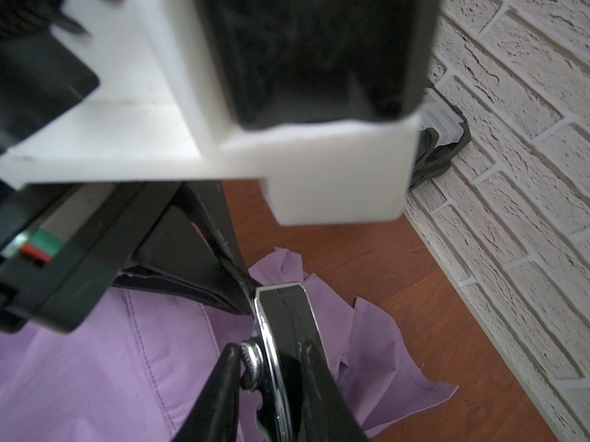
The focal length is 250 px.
By what amount is the point at x=466, y=189 deeper than the point at x=548, y=160? Don't use digits. Answer: ninety-two millimetres
Tell me the distance between the camera and the point at x=463, y=314. Don't use digits. Answer: four hundred seventy millimetres
How far does the camera sit from the point at x=490, y=218? Don't use digits. Answer: four hundred fifty-six millimetres
what is distance of the point at x=456, y=292 to the camera
Don't use digits. Answer: four hundred eighty-nine millimetres
Camera distance of the point at x=446, y=378? Don't use digits. Answer: three hundred ninety-six millimetres
The point at x=507, y=14 — depth? Don't use digits. Answer: three hundred seventy-three millimetres
If you stretched a string from the point at x=507, y=14 straight to the point at x=463, y=314, how long would it be? Don't use digits. Answer: four hundred thirty-three millimetres
